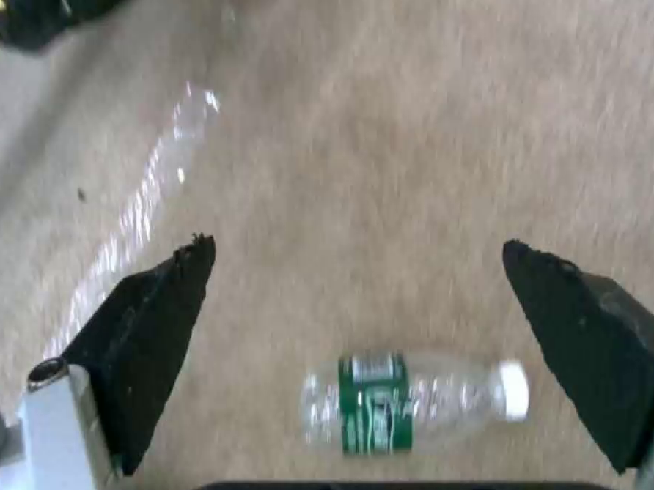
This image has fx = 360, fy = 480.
Please tell me the depth of the bottle at 413,403 as seen from the camera.
approx. 26.4 centimeters
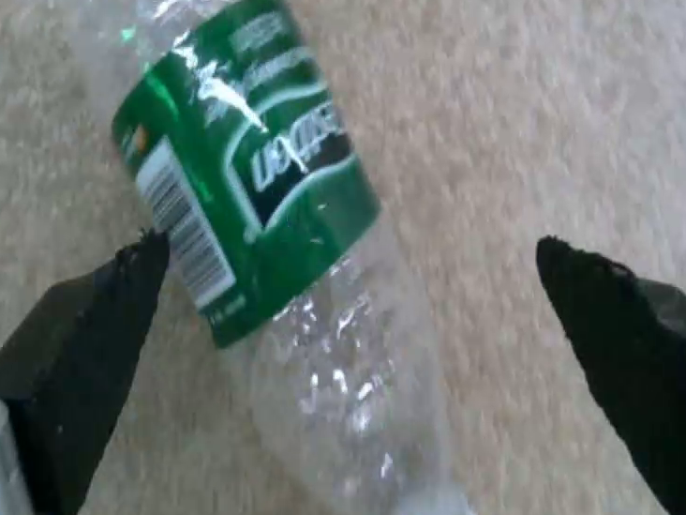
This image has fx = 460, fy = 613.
Please tell me the depth of the bottle at 253,165 as seen from the camera.
approx. 11.9 centimeters
